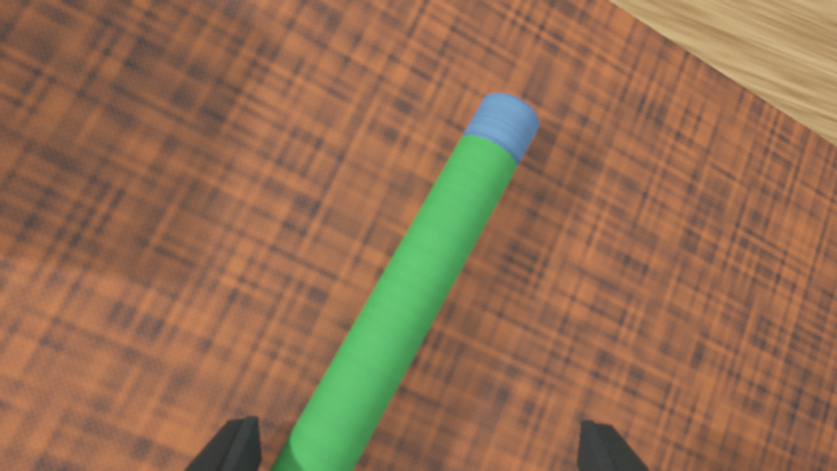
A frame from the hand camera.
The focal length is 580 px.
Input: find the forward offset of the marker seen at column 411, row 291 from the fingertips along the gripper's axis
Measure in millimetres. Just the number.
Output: 10
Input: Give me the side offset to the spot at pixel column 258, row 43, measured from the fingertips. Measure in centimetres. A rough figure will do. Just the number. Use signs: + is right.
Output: -3
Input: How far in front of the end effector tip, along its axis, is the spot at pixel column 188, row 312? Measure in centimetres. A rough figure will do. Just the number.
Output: 1
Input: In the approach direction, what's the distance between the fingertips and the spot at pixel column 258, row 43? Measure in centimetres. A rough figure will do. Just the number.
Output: 3
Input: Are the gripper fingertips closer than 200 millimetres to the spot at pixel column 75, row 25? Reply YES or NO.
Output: YES
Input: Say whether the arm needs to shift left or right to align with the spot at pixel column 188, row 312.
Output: left
